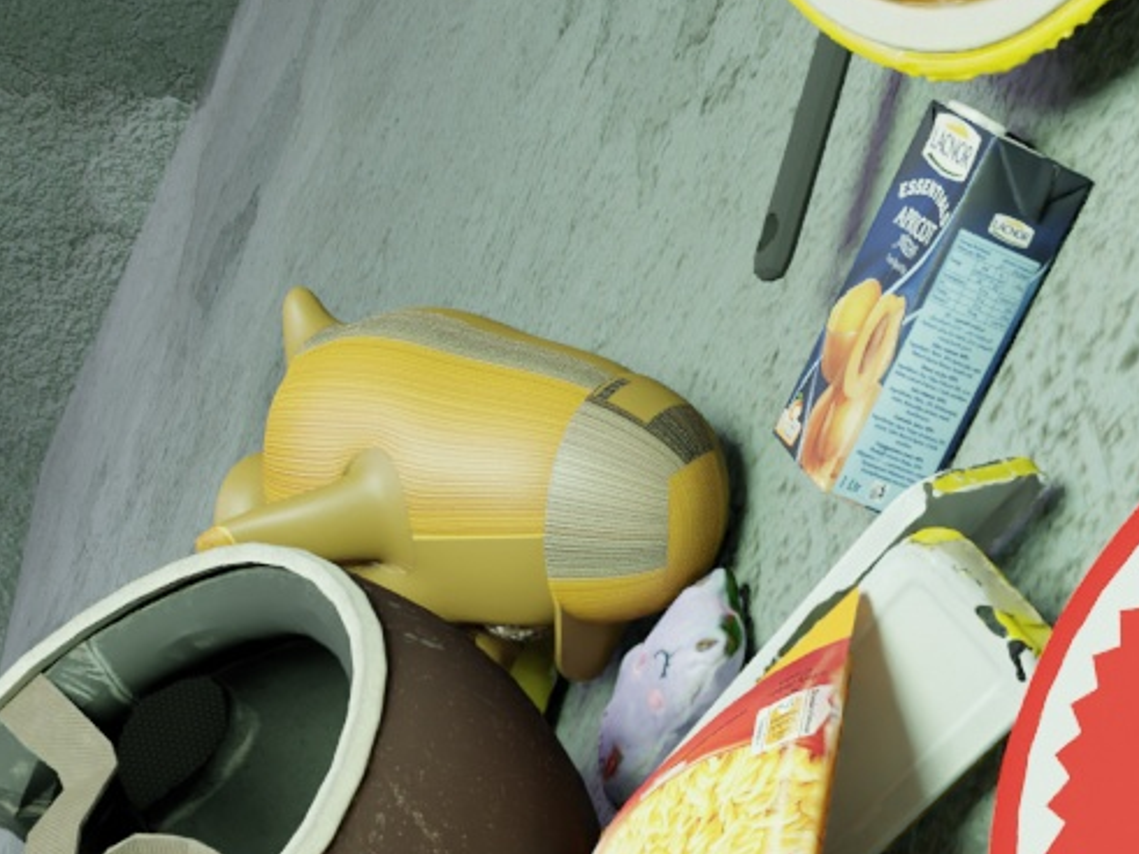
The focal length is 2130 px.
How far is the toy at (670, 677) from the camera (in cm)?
83.1
